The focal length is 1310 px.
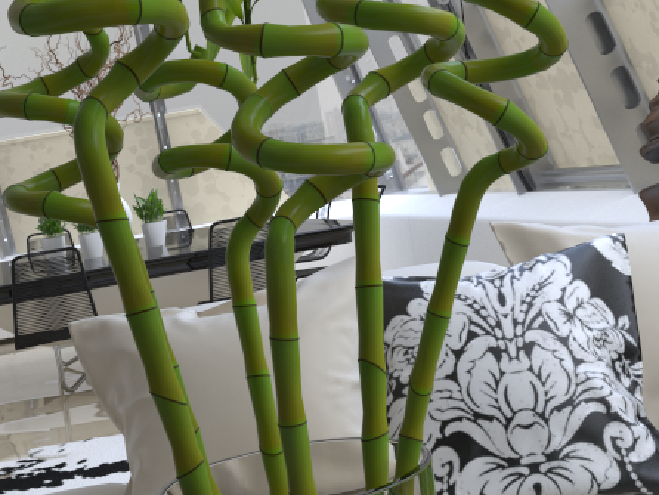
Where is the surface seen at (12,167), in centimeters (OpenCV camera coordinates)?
(-275, -69, 1123)

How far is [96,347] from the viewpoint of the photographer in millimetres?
2527

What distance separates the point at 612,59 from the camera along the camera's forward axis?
6.43m

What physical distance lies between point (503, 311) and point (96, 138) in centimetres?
166

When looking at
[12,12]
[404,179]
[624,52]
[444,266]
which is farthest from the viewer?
[404,179]

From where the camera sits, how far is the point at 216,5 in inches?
30.8

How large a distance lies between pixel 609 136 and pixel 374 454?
5.66m

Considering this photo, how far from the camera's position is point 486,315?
245 centimetres

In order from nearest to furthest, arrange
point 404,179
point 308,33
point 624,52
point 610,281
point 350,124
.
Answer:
point 308,33, point 350,124, point 610,281, point 624,52, point 404,179

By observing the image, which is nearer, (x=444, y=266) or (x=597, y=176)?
(x=444, y=266)

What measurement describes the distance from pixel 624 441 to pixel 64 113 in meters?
1.59

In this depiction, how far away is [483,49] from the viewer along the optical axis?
25.6 feet

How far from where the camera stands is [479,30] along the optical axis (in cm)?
780

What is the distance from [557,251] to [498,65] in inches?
70.6

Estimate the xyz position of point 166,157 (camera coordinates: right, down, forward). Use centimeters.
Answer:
(-13, -7, 101)

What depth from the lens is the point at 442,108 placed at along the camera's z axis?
30.5ft

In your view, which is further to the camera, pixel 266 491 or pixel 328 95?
pixel 328 95

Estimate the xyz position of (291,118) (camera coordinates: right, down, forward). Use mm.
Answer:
(-325, -1110, 11246)

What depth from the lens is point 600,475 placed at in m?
2.31

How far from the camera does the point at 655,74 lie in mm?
6252

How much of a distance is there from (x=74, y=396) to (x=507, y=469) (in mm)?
5647

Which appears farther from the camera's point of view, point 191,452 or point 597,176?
point 597,176

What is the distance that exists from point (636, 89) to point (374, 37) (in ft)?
10.4
